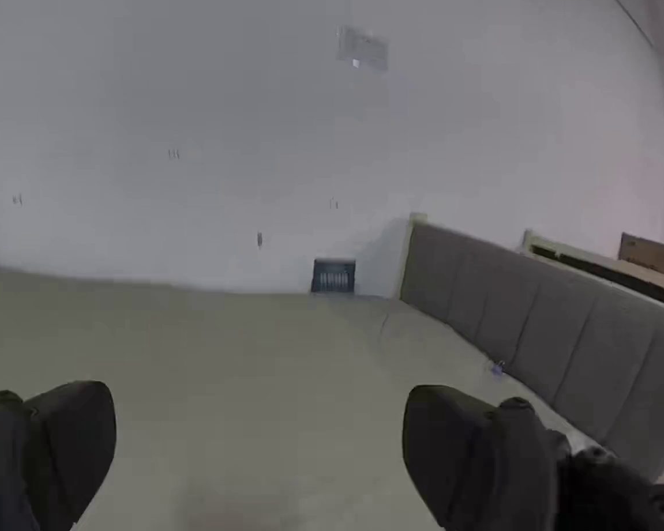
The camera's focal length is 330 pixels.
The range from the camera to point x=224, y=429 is 491 millimeters.
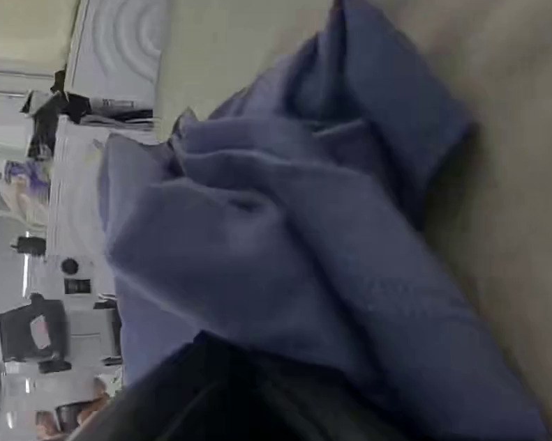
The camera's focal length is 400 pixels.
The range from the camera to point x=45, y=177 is 1222 millimeters.
